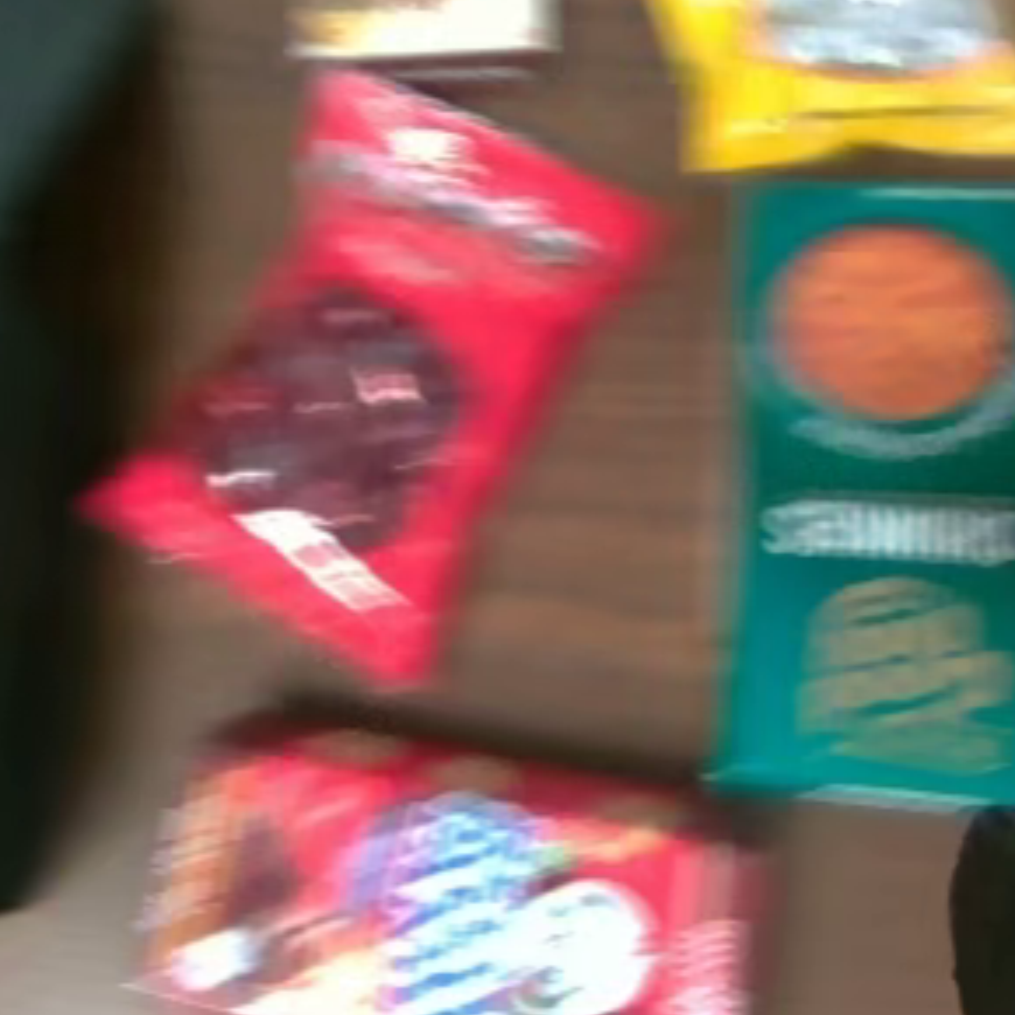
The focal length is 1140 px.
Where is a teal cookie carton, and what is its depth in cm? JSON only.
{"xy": [904, 701], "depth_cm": 26.1}
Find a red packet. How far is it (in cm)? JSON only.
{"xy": [313, 477], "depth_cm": 32.1}
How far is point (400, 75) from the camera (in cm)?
37.3
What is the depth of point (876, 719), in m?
0.261
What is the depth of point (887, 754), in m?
0.259
